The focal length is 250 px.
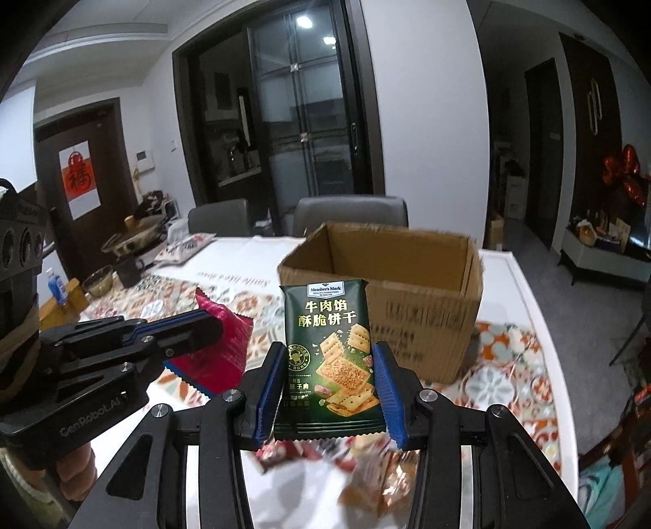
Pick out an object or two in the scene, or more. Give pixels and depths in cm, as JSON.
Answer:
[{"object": "green cracker packet", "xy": [329, 346], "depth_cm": 11.6}]

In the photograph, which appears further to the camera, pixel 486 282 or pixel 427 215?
pixel 427 215

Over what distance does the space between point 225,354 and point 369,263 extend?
29.8cm

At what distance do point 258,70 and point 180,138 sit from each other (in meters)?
0.865

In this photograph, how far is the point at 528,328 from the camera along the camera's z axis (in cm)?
33.0

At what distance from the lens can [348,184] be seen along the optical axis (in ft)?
4.904

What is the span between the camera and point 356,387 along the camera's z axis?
0.103 m

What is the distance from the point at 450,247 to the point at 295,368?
0.980 ft

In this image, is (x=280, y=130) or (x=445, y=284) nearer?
(x=445, y=284)

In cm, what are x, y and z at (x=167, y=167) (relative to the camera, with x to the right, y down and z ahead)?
(-146.0, -101.7, 175.9)

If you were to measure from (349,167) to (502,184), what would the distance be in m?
2.613

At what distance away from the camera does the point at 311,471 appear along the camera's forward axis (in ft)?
0.706

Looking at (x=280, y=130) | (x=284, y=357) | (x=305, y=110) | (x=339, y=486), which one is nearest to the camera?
(x=284, y=357)

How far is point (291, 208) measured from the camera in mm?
1748

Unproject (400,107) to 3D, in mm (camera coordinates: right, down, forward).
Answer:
(366, -892, 1036)

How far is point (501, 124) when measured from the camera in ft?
8.122

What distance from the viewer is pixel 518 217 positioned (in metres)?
2.608

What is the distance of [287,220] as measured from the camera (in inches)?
71.60
